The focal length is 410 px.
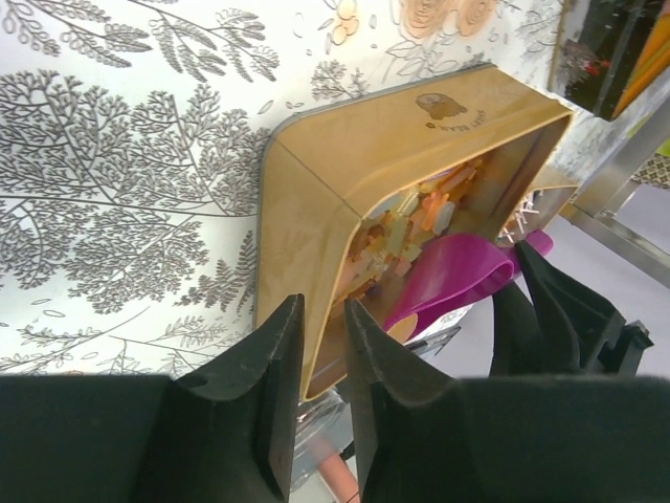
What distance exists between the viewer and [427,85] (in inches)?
8.47

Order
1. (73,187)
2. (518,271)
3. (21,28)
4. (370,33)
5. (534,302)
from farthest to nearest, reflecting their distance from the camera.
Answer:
(518,271)
(534,302)
(370,33)
(73,187)
(21,28)

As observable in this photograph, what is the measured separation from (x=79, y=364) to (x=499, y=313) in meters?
0.267

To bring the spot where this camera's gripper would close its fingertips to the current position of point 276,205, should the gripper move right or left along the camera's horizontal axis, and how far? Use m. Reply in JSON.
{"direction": "left", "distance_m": 0.021}

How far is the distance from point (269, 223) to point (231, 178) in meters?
0.031

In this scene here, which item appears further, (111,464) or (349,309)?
(349,309)

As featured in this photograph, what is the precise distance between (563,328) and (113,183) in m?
0.252

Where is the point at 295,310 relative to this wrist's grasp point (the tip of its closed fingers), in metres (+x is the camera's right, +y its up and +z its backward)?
(-0.008, 0.001, 0.023)

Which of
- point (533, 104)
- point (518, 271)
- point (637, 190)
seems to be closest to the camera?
point (533, 104)

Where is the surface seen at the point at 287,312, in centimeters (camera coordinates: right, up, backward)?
(-1.2, -1.7, -12.2)

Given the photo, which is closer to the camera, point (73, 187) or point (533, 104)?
point (73, 187)

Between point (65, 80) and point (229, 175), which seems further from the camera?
point (229, 175)

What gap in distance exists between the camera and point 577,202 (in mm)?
510

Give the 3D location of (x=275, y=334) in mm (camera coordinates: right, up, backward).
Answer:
(-13, -20, -103)

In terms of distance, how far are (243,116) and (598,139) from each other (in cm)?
61.6

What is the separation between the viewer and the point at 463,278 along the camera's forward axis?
0.870 ft

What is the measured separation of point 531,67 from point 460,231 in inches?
5.13

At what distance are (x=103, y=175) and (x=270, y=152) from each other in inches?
2.59

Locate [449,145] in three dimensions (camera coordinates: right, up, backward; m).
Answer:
(0.053, 0.048, -0.178)

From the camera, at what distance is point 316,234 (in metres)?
0.170

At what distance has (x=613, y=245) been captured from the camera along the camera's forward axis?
0.494m

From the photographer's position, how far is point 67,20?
10.3cm

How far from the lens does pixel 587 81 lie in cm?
29.5

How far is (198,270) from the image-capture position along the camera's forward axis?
0.203 m

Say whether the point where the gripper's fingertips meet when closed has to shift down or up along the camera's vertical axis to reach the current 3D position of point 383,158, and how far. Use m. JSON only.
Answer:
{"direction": "up", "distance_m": 0.056}

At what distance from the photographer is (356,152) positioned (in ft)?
0.538

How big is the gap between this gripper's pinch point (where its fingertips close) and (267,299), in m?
0.098
